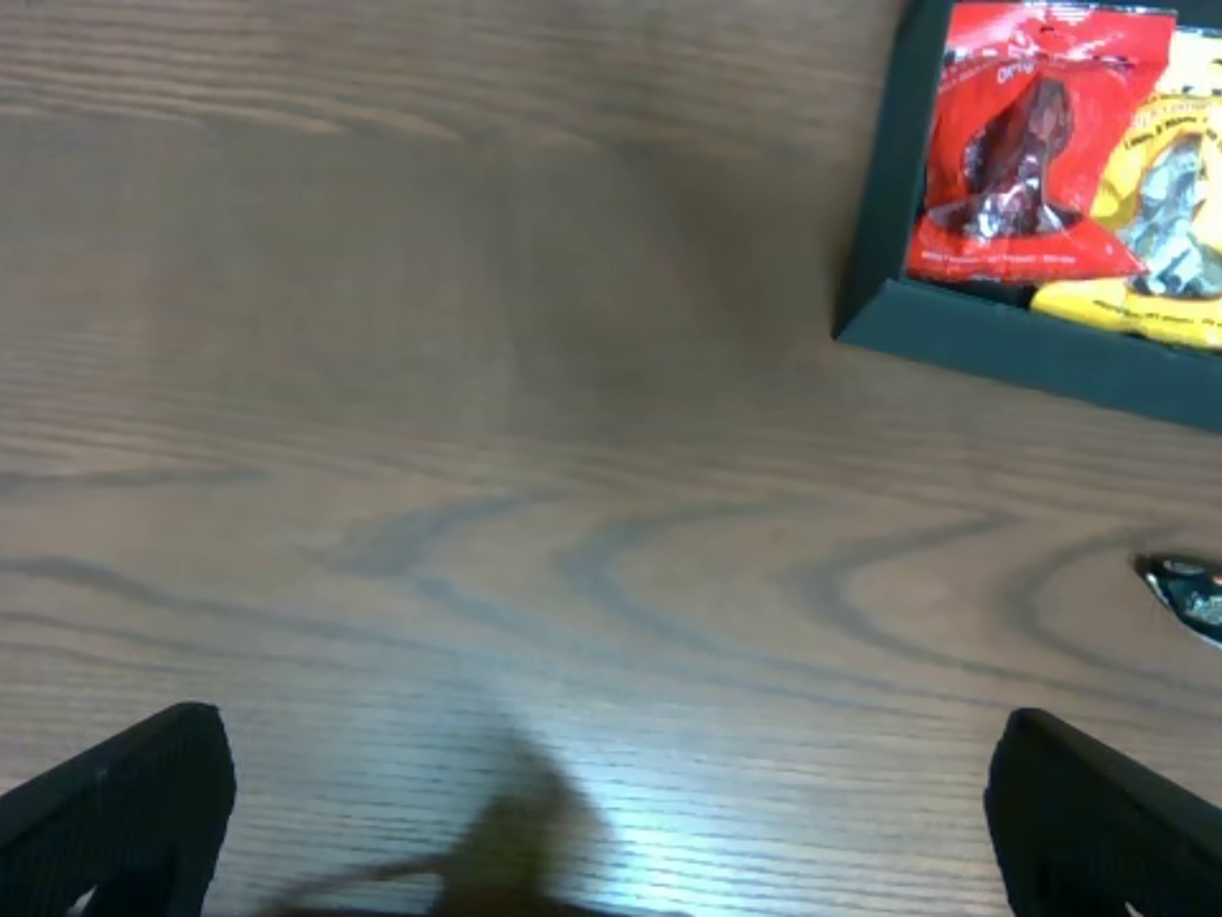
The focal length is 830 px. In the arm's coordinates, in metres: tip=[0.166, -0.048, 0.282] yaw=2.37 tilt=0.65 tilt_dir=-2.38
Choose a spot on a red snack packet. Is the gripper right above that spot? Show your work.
Red snack packet: pixel (1057, 64)
Going straight down, the gripper lands at: (578, 652)
Offset right in the picture ≈ 0.212 m
Offset up in the picture ≈ 0.262 m
Picture right, in the arm's axes = (cos(yaw), sin(yaw)) = (cos(2.37), sin(2.37)) = (-0.717, 0.697)
Picture up, in the arm's axes = (-sin(yaw), cos(yaw)) = (-0.697, -0.717)
Move = offset right × picture right + offset up × picture up = 0.212 × (-0.717, 0.697) + 0.262 × (-0.697, -0.717) = (-0.335, -0.040) m
New position = tip + move = (0.166, -0.048) + (-0.335, -0.040) = (-0.169, -0.088) m
Length of the move = √((-0.335)² + (-0.040)²) = 0.337 m
Lined up (within 0.02 m)? 0.337 ≥ 0.02, so no
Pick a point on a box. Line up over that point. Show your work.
Box: pixel (966, 329)
Going straight down, the gripper lands at: (578, 652)
Offset right in the picture ≈ 0.165 m
Offset up in the picture ≈ 0.138 m
Picture right, in the arm's axes = (cos(yaw), sin(yaw)) = (cos(2.37), sin(2.37)) = (-0.717, 0.697)
Picture up, in the arm's axes = (-sin(yaw), cos(yaw)) = (-0.697, -0.717)
Move = offset right × picture right + offset up × picture up = 0.165 × (-0.717, 0.697) + 0.138 × (-0.697, -0.717) = (-0.214, 0.016) m
New position = tip + move = (0.166, -0.048) + (-0.214, 0.016) = (-0.048, -0.032) m
Length of the move = √((-0.214)² + 0.016²) = 0.215 m
Already lined up (within 0.02 m)? 0.215 ≥ 0.02, so no
